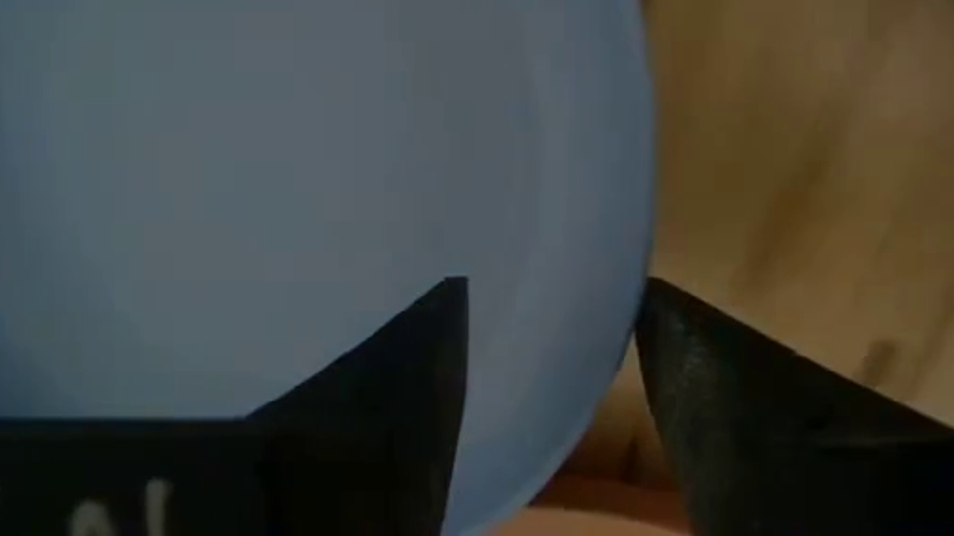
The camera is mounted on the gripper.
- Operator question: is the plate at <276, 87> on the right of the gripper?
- no
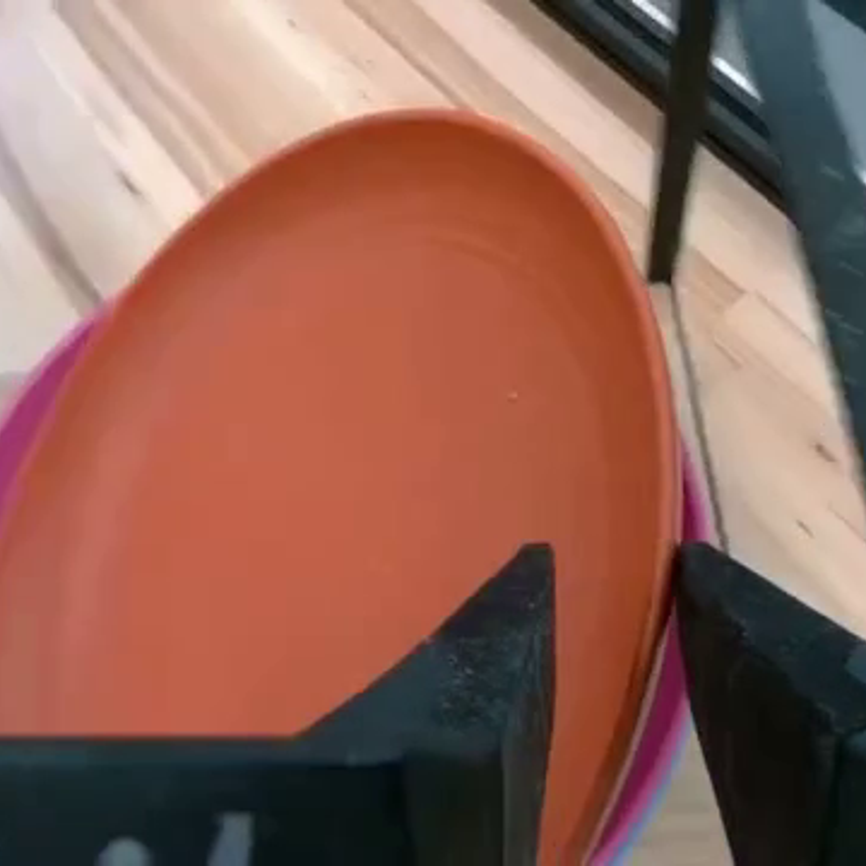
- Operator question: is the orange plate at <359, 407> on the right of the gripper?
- no
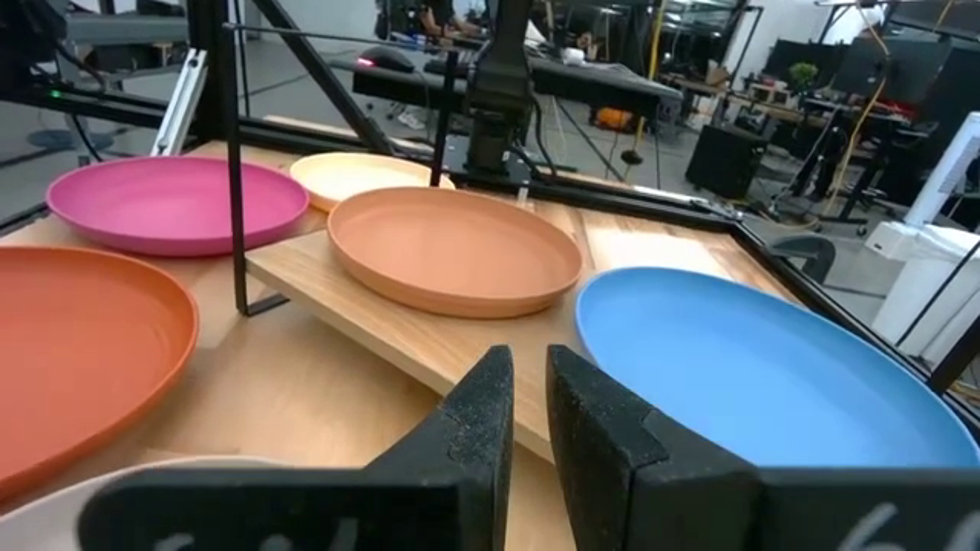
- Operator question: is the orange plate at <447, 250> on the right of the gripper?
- no
